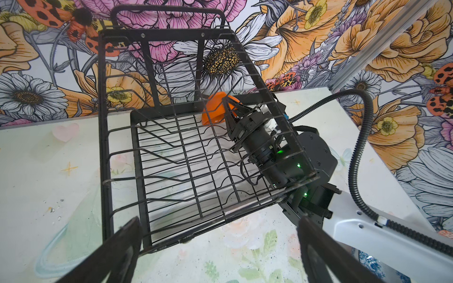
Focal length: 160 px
For the fingertips to be even with the orange bowl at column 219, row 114, the arm must advance 0.28 m.
